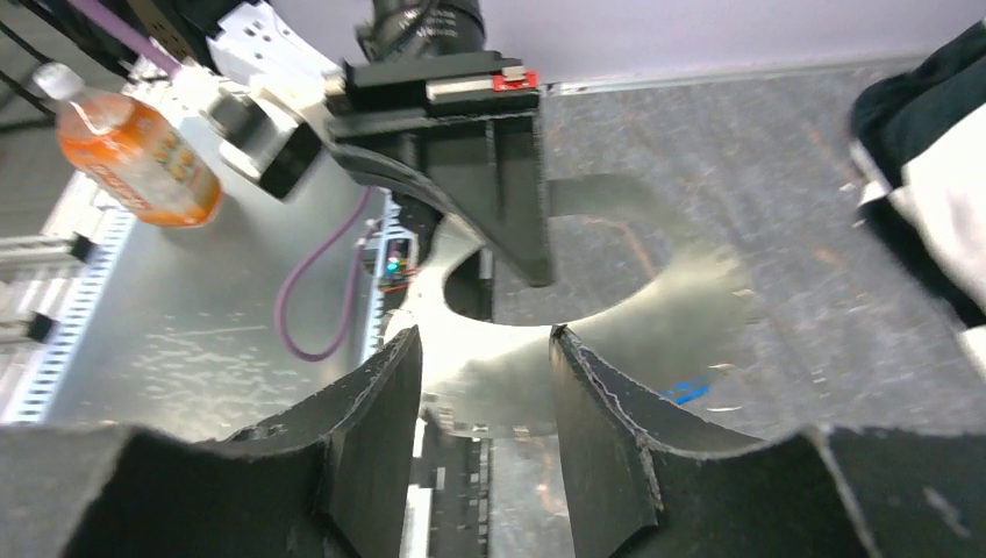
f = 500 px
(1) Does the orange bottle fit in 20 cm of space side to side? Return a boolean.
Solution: True
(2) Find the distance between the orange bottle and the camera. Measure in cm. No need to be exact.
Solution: I'd say 50 cm.
